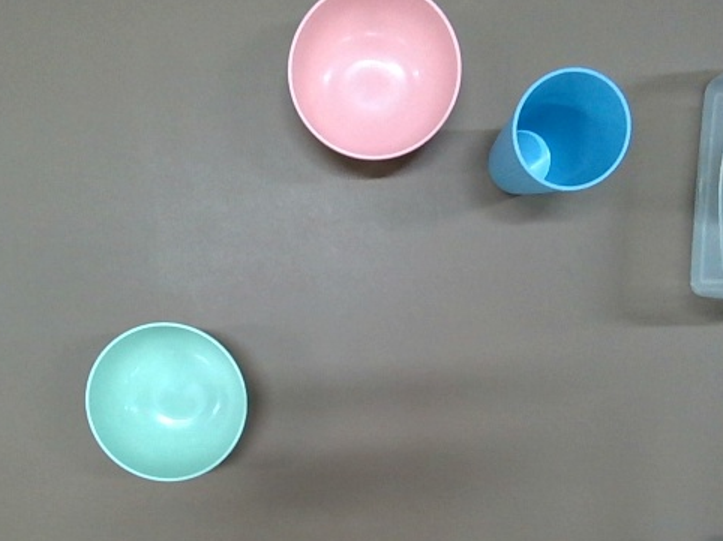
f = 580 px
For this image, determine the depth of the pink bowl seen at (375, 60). The depth is 0.487 m.
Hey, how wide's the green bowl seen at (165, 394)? Around 0.137 m across.
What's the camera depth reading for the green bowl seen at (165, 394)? About 0.533 m from the camera.
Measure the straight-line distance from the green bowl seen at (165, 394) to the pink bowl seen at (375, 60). ~0.344 m
